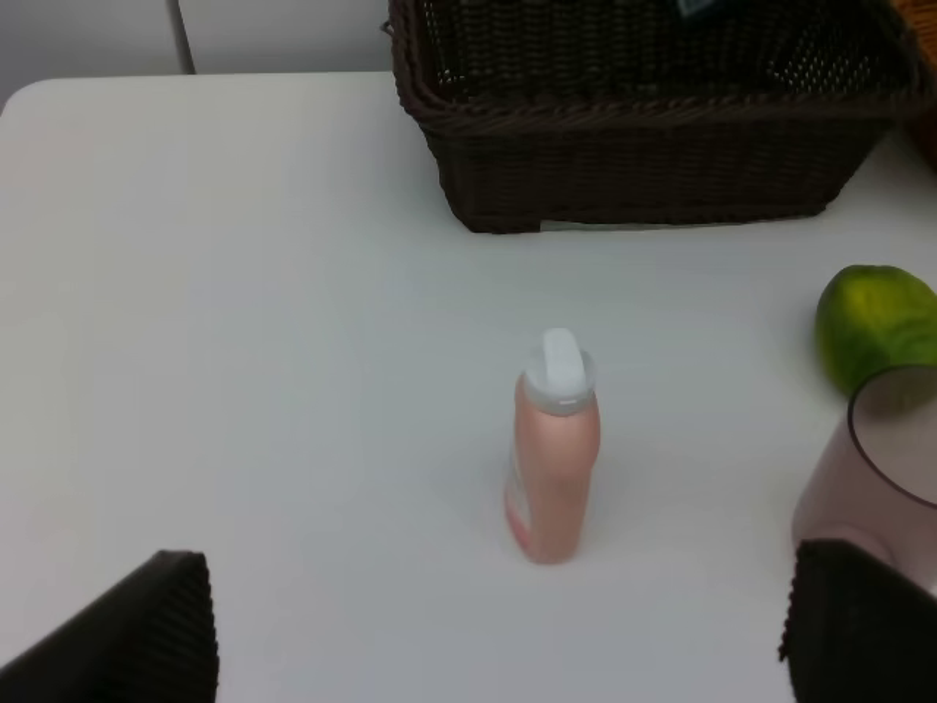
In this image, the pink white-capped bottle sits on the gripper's right.
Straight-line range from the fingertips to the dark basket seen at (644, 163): 39.8 centimeters.
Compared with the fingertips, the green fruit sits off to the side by 19.2 centimeters right.
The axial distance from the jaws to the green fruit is 30.1 centimeters.
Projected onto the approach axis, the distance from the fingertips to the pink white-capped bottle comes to 19.6 centimeters.
